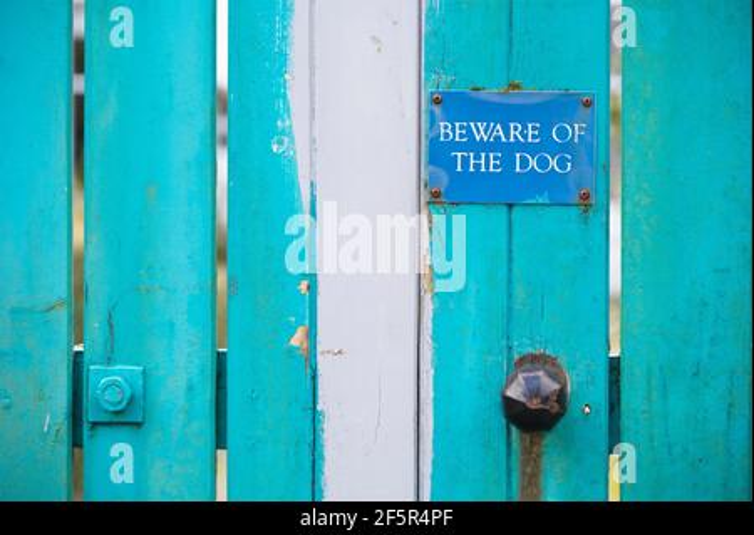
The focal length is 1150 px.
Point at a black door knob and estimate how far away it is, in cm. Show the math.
Pixel: (535, 393)
Opposite edges: (528, 431), (543, 354)
Apparent size = √((543 - 528)² + (431 - 354)²) = 78 px
Physical size ≈ 6.8 cm
Distance = focal length · physical size / apparent size = 1150 · 6.8 / 78 = 100.3 cm
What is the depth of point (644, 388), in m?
1.036
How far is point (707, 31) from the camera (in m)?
1.030
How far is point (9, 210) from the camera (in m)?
1.043
